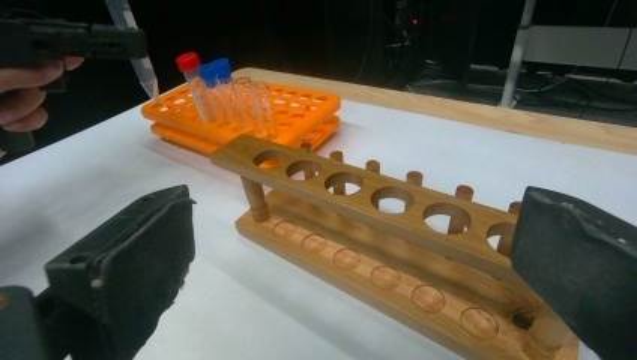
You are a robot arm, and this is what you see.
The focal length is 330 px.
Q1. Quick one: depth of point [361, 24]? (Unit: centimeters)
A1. 147.7 cm or so.

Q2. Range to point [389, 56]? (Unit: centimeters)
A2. Close to 172.8 cm.

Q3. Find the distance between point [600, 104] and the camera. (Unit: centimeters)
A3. 153.7 cm.

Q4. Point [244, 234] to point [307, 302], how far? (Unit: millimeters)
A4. Around 86 mm, point to point.

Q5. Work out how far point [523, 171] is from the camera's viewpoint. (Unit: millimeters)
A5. The depth is 307 mm.

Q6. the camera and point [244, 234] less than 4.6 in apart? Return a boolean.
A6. false

